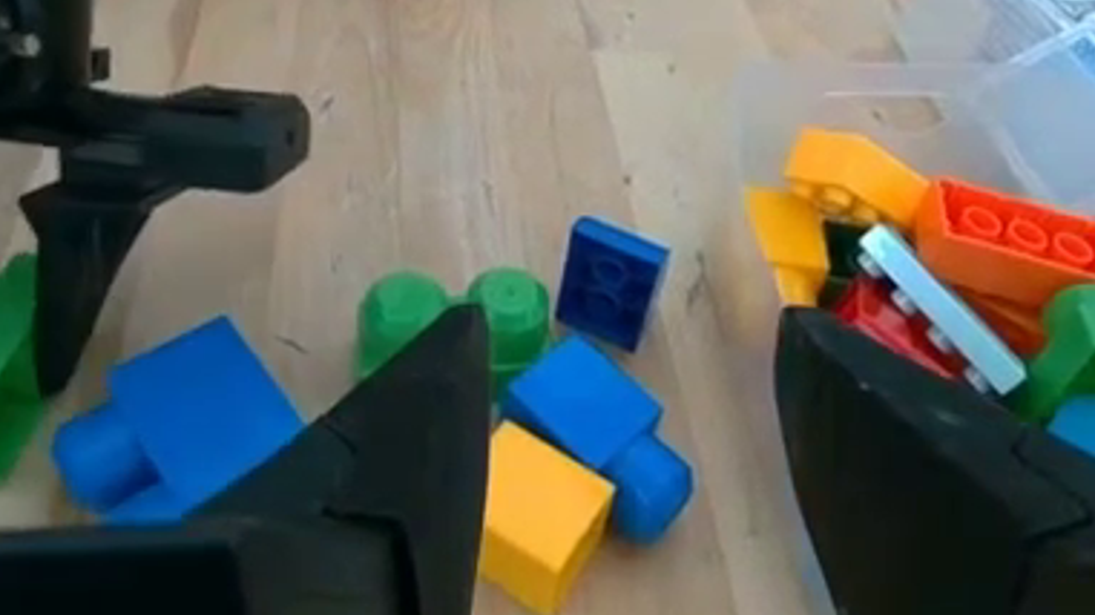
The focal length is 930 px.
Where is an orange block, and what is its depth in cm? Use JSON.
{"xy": [866, 191], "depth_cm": 32.6}
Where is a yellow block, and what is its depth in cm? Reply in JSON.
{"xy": [544, 495], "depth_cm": 25.4}
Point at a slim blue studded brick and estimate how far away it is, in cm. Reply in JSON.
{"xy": [616, 262], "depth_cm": 30.6}
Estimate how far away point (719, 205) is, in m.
0.39
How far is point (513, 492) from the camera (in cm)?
25.3
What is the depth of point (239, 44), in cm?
42.5
